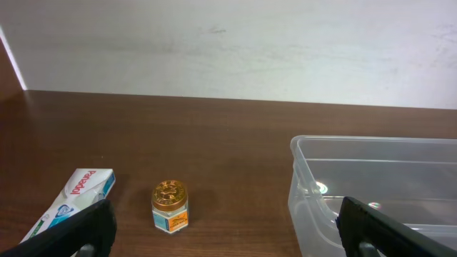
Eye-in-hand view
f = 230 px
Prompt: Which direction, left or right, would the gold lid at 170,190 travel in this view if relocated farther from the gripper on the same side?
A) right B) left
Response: B

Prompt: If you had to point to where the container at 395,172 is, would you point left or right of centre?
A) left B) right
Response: B

